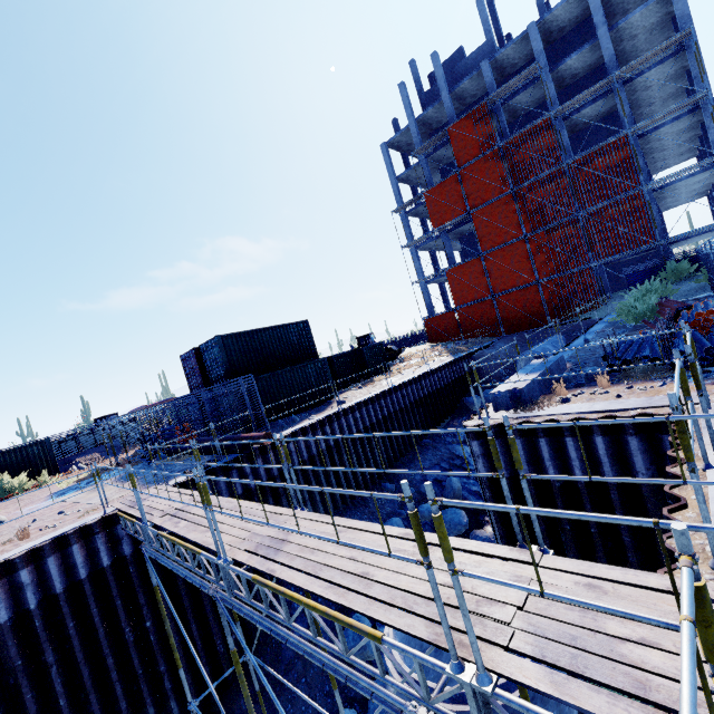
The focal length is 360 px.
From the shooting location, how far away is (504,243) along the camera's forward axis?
3145 centimetres

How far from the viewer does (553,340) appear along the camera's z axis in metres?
24.9

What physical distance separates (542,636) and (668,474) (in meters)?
2.97

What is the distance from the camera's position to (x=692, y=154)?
3406 cm

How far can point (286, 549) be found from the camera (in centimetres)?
501

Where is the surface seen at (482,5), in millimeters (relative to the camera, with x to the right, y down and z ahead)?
(11964, -33553, 34031)

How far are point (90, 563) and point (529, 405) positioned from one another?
11982 millimetres

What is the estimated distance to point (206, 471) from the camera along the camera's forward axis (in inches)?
470

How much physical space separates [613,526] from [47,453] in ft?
96.6

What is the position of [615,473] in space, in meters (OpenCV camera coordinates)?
(4.79, 2.16, 6.62)

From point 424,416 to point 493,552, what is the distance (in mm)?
17706

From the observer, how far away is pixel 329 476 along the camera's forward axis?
15336 mm

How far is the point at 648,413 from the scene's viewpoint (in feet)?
20.2

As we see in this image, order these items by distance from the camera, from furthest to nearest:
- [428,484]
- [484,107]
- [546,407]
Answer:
1. [484,107]
2. [546,407]
3. [428,484]

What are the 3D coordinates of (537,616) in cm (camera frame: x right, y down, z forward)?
(141, 204, 280)

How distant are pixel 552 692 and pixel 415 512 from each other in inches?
51.9

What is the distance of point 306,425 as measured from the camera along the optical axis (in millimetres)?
15328

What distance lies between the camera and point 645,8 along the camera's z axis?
24.5 metres

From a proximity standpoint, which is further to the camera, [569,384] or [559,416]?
[569,384]

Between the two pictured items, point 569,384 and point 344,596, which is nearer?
point 344,596

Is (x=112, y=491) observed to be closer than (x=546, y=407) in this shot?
No

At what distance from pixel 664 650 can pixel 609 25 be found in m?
46.6

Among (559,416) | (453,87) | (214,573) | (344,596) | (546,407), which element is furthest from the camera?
(453,87)
